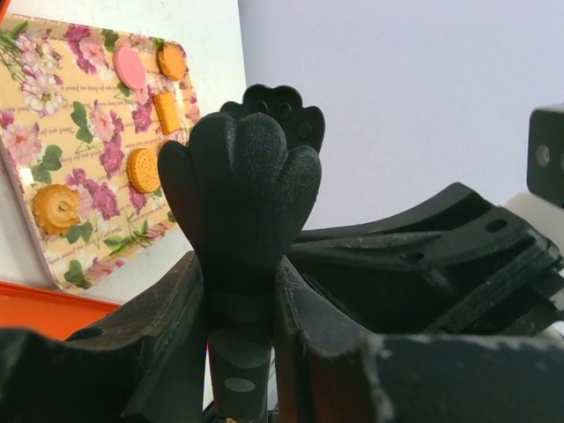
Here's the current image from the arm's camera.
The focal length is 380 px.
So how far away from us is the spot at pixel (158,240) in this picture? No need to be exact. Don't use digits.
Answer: Forty-three centimetres.
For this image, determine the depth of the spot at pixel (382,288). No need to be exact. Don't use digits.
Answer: Sixteen centimetres.
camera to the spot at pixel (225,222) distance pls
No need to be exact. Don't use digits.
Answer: Eleven centimetres.
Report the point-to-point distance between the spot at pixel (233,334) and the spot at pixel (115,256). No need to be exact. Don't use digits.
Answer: Twenty-seven centimetres.
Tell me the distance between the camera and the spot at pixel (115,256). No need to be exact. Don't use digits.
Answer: Thirty-five centimetres.
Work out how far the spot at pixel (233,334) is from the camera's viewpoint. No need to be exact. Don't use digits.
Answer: Thirteen centimetres.
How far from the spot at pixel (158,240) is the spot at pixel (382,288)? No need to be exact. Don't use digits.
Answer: Thirty-three centimetres.
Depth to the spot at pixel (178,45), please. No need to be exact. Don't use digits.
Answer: Forty-eight centimetres.
